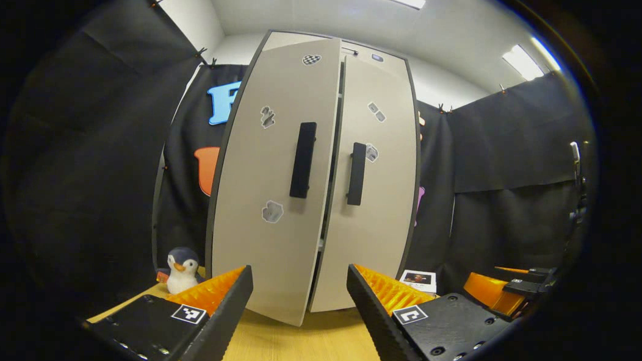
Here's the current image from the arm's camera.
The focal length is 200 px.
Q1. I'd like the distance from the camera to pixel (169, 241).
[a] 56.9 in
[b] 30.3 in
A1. b

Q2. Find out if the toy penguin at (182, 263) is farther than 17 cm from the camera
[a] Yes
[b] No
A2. a

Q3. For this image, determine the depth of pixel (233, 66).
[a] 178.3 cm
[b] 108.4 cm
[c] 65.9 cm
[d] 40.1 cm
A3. b

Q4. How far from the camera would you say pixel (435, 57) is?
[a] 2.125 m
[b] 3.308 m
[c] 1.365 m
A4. c

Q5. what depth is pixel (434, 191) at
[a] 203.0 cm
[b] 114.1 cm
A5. b

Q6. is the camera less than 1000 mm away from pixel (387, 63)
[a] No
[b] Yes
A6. b

